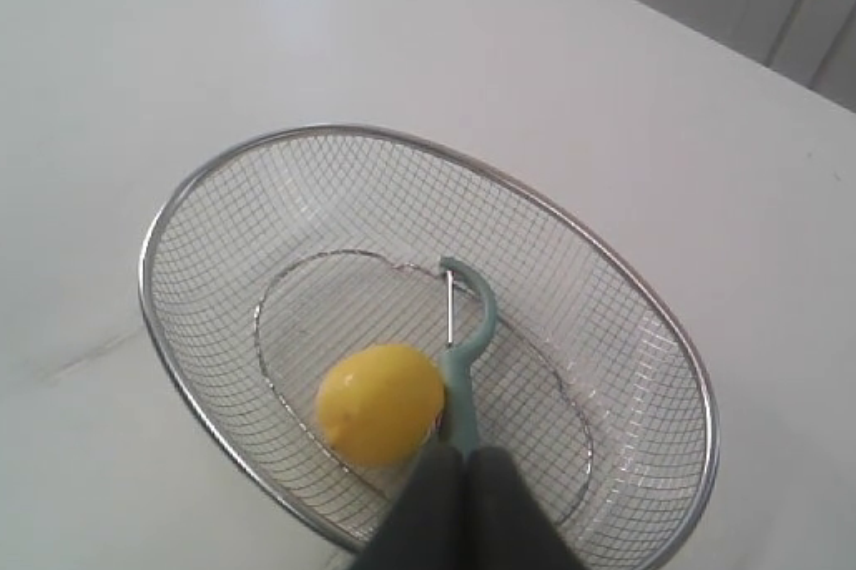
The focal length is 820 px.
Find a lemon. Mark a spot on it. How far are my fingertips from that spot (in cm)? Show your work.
Where the fingertips would meet: pixel (467, 521), depth ~ 12.0 cm
Lemon: pixel (379, 402), depth ~ 38.9 cm
Forward = object depth - fingertip depth = 38.9 - 12.0 = 26.9 cm
Right of the fingertips ~ -3.8 cm
Down from the fingertips ~ 1.9 cm
Straight-line distance = sqrt(forward**2 + right**2 + down**2) = sqrt(26.9**2 + (-3.8)**2 + 1.9**2) = 27.2 cm
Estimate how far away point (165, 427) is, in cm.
43.2
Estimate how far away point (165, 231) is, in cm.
44.3
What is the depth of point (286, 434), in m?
0.43
